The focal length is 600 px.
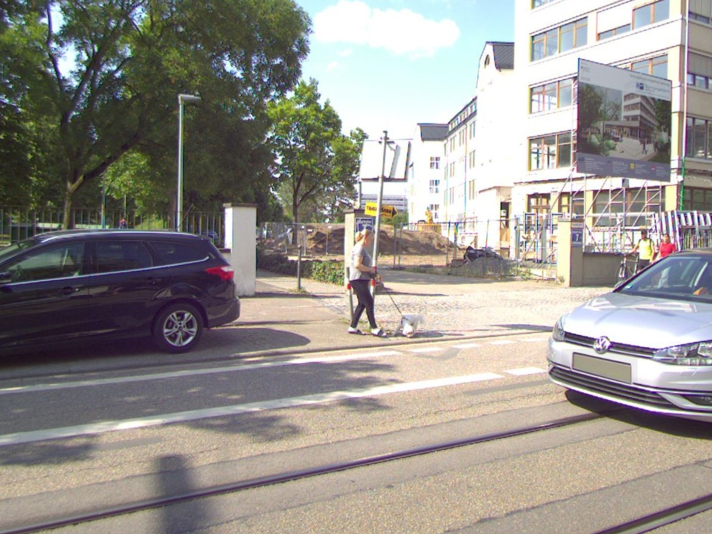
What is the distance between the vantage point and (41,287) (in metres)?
6.65

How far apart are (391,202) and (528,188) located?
127 feet

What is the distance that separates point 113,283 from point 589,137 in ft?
54.7

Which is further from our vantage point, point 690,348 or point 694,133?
point 694,133

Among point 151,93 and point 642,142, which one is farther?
point 642,142

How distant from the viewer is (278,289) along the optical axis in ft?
44.3

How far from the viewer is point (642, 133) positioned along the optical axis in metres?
20.9

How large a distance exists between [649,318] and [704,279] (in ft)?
8.39

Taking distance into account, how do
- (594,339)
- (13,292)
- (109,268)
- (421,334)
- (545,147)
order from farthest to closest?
(545,147), (421,334), (109,268), (13,292), (594,339)

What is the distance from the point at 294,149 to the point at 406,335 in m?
35.0

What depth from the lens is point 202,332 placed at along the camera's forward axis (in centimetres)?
856

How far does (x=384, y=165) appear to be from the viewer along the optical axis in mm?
9875

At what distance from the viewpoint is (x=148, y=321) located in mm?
7457

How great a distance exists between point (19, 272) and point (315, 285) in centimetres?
829

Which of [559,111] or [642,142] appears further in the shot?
[559,111]

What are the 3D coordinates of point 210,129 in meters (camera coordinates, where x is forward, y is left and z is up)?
(17.87, 4.41, 4.00)

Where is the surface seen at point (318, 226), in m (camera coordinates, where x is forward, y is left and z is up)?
(48.11, 3.10, 3.13)

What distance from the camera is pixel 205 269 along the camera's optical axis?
7967 mm

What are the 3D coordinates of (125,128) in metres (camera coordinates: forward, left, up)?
(20.82, 8.20, 4.73)

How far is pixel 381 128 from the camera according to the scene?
9.81m

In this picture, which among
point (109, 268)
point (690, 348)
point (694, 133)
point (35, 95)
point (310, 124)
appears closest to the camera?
point (690, 348)

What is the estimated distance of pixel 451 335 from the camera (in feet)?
31.3

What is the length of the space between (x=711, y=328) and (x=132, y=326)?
20.4 feet
